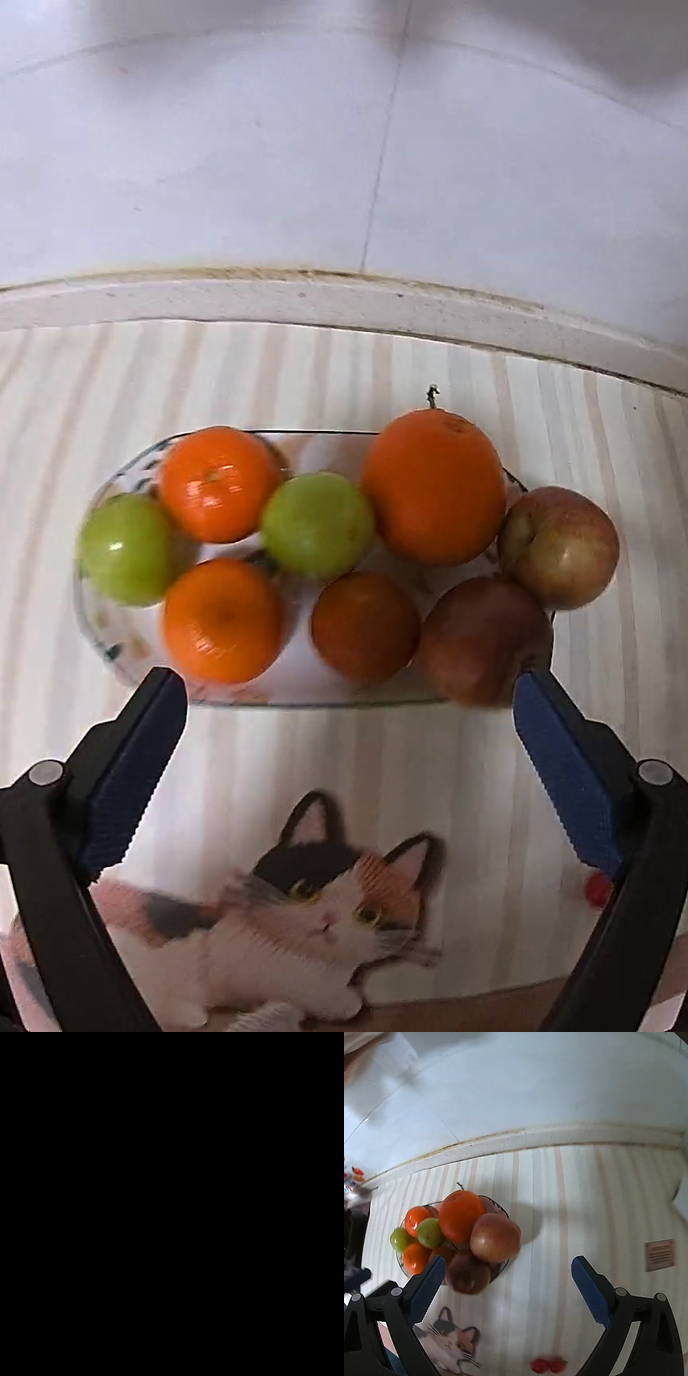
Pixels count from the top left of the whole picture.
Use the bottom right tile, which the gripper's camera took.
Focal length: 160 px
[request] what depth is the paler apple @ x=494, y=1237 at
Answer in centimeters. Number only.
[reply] 18.7
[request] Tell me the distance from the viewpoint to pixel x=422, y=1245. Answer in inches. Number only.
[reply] 10.4
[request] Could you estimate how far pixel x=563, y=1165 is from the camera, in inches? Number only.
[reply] 11.7
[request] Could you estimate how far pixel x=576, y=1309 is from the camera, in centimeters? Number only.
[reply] 20.1
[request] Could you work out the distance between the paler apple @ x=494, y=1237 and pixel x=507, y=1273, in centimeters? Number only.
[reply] 9.8
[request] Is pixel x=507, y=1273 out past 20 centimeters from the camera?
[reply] yes
